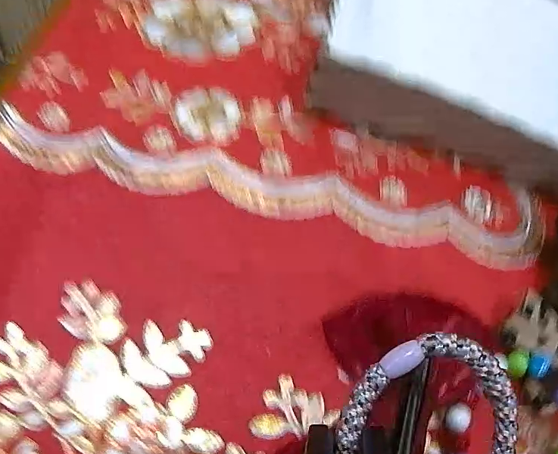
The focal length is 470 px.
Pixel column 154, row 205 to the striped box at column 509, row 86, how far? Approximately 8.4 inches.
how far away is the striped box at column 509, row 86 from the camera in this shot Approximately 9.9 inches.
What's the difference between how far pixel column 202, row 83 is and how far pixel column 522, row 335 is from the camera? Approximately 1.8 inches.
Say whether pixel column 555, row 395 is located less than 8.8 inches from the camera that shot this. Yep.
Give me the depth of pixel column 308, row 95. Approximately 8.1 inches.
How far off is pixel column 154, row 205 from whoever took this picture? Approximately 7.2 inches.
